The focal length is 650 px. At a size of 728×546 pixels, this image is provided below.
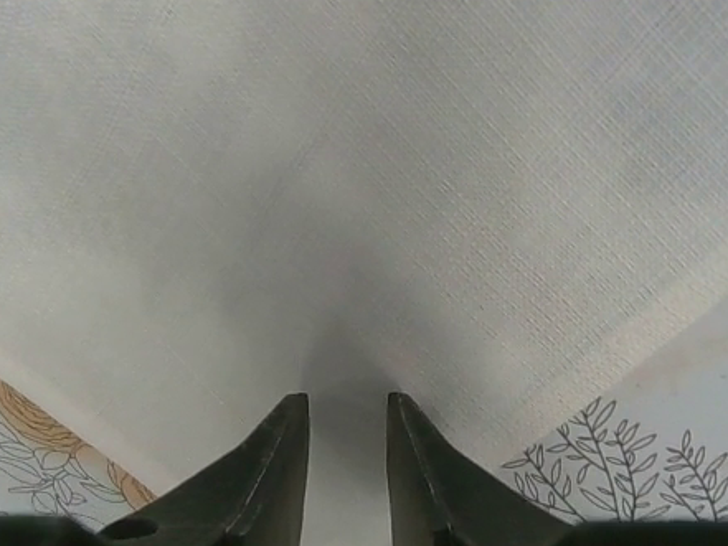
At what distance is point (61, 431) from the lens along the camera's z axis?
0.573 ft

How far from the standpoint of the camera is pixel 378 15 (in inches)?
4.79

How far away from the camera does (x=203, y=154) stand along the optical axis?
0.138 meters

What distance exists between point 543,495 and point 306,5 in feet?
0.390

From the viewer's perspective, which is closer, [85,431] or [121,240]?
[121,240]

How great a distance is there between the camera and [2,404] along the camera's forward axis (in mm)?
176

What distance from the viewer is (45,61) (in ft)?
0.451

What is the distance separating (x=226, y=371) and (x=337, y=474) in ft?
0.125

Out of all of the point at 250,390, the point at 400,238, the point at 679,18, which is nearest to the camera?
the point at 679,18

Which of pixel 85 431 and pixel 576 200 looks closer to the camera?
pixel 576 200

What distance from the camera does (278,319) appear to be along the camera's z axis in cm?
14.8

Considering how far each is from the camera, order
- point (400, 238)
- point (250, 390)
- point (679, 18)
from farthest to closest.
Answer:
point (250, 390) → point (400, 238) → point (679, 18)

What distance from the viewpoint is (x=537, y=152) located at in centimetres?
12.4

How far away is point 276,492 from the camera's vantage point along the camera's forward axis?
0.092 meters

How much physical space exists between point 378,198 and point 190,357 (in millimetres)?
62

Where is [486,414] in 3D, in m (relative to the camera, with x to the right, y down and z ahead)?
(0.028, 0.032, 0.146)

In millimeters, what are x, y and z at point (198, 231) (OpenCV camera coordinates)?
(-37, -9, 144)

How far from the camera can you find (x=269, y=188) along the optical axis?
13.8 centimetres

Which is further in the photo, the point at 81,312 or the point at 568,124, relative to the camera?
the point at 81,312

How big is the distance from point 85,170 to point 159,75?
0.095 feet

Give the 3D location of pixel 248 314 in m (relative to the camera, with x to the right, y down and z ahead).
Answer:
(-0.027, 0.010, 0.149)

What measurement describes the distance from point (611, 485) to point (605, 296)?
0.156 ft

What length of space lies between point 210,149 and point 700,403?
0.116 metres
